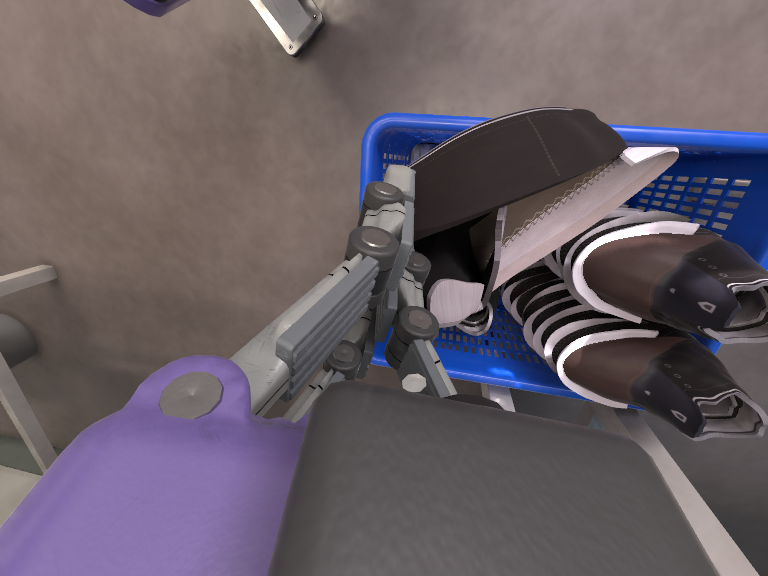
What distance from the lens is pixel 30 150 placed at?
0.85m

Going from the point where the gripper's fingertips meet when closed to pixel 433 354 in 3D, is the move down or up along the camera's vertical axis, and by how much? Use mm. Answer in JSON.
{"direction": "down", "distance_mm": 39}

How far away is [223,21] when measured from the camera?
25.57 inches

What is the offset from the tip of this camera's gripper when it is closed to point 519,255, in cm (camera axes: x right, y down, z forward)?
(13.1, -1.4, 15.0)

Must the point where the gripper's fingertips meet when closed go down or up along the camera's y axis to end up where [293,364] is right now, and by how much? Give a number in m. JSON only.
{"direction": "down", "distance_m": 0.032}

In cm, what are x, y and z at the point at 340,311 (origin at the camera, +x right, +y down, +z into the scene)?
(-1.0, 0.5, 6.8)

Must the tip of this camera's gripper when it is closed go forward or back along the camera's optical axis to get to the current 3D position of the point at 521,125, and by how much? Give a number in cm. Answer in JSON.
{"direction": "forward", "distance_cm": 3.5}

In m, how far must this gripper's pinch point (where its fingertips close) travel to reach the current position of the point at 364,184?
0.33

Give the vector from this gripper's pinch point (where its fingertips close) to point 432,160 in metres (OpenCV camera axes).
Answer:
(0.025, -0.055, 0.022)

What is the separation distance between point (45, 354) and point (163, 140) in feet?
3.56

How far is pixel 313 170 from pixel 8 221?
104.1cm

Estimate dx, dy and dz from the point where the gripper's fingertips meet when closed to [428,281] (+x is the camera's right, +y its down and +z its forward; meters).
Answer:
(0.022, 0.014, 0.018)

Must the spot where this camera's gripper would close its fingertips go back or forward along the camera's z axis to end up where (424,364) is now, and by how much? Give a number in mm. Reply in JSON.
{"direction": "back", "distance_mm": 59}

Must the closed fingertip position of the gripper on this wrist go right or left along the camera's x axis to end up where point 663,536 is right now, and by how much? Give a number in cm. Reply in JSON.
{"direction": "right", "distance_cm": 1.8}

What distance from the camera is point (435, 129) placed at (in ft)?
1.33

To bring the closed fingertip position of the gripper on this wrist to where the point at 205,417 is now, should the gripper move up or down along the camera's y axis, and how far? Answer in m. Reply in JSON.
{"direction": "down", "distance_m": 0.035}

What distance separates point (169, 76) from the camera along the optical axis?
0.71 metres

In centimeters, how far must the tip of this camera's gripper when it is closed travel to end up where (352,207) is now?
63.7

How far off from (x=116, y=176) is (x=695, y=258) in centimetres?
121.7

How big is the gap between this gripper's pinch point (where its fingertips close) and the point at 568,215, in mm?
239
